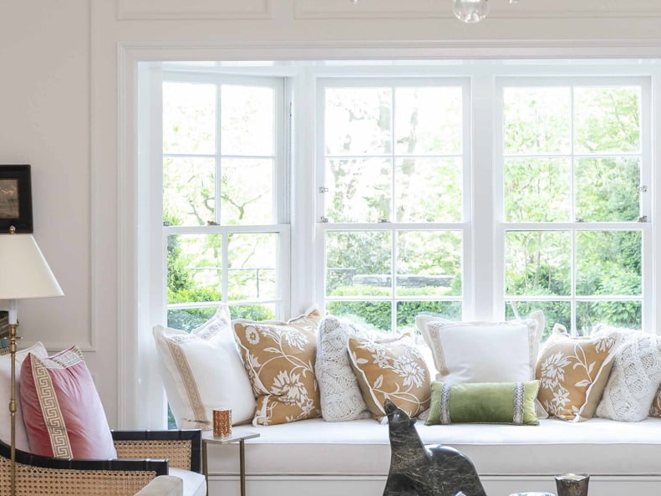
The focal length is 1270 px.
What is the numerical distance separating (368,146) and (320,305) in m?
0.80

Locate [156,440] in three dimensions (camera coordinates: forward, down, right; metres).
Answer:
(4.48, 0.67, -0.60)

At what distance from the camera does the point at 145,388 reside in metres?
5.54

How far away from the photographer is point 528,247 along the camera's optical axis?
607cm

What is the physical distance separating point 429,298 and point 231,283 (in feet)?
3.11

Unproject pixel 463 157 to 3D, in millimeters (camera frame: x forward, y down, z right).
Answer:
(6083, -433, 640)

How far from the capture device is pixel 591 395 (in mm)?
5435

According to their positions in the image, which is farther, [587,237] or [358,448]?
[587,237]

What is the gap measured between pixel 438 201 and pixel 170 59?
5.08ft

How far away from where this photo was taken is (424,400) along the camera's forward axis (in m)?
5.48

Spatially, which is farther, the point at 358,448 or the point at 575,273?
the point at 575,273

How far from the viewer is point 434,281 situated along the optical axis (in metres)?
6.11

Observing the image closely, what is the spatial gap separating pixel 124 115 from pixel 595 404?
2.33 meters

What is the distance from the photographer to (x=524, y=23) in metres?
5.11

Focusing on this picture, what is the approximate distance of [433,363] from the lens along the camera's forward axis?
5.68 meters

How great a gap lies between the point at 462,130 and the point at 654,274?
115cm

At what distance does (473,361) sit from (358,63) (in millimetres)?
1458

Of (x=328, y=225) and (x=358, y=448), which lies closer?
(x=358, y=448)

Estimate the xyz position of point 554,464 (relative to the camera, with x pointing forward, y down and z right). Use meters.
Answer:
(4.98, 0.86, 0.89)

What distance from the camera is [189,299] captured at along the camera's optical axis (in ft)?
19.3

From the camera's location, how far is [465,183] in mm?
6077
